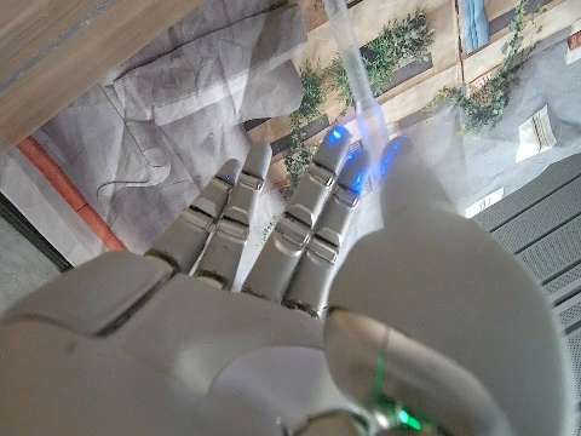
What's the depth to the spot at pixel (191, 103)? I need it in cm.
61.0
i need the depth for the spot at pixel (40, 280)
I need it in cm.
63.1
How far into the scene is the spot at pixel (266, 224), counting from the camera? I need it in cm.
78.9
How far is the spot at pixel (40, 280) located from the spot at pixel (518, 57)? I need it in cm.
132.0
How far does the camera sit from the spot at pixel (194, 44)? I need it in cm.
58.0
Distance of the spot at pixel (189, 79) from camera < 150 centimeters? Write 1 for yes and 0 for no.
1
